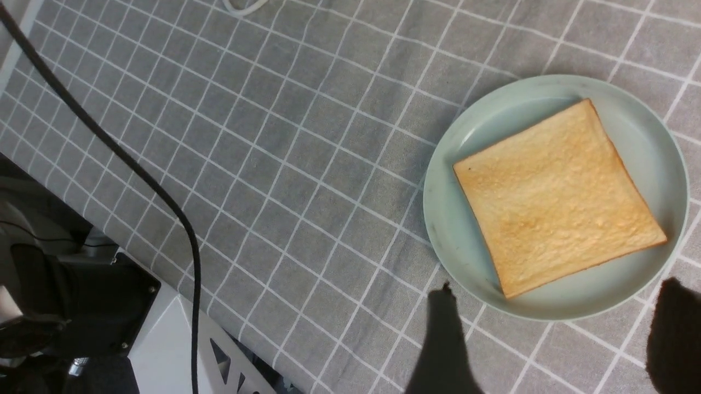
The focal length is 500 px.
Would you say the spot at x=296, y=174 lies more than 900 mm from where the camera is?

No.

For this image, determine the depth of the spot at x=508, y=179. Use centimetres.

37.5 cm.

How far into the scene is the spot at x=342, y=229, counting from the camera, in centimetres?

46.8 cm.

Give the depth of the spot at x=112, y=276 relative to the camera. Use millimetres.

525 mm.

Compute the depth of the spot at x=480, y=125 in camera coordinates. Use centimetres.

41.7 cm.

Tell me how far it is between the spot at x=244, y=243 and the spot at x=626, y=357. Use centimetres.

35.6 cm.

